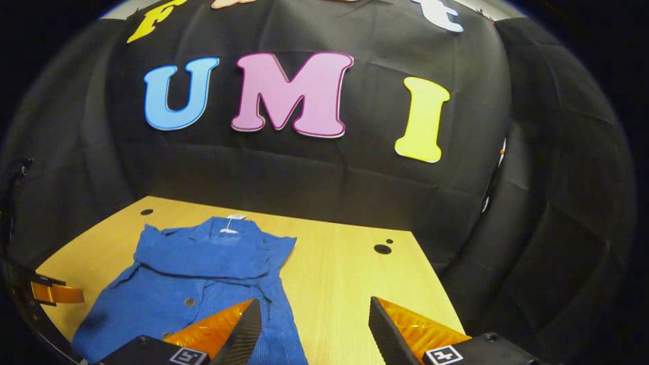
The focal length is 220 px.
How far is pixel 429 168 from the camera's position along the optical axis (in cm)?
65.6

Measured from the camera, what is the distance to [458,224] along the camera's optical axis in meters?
0.72

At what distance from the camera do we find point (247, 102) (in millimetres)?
597

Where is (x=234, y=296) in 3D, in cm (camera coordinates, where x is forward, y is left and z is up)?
(31.5, 16.0, -22.8)

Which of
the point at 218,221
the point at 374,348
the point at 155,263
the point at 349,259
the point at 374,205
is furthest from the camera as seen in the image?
the point at 374,205

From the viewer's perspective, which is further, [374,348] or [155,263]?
[155,263]

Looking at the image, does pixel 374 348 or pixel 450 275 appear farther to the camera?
pixel 450 275

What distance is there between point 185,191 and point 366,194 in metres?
0.67

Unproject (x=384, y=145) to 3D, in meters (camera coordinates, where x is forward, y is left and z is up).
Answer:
(0.634, -0.180, 0.131)

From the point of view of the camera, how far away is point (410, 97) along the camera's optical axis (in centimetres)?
58.9

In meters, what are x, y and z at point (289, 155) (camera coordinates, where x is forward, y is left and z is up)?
(0.658, 0.104, 0.094)

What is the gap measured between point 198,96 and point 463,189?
3.229ft

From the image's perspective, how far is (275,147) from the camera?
650mm

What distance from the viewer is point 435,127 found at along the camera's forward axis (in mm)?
614

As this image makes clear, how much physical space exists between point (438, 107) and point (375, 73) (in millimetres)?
230

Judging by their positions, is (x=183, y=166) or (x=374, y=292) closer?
(x=374, y=292)

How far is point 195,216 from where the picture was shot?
0.64 m

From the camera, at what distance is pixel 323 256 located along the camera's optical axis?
530 millimetres

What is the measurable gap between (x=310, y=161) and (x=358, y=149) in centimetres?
15.0

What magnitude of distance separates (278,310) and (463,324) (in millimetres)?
806

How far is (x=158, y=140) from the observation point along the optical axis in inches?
24.88

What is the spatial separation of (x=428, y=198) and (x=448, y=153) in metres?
0.19

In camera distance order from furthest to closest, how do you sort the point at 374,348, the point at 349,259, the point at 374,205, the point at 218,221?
the point at 374,205, the point at 218,221, the point at 349,259, the point at 374,348
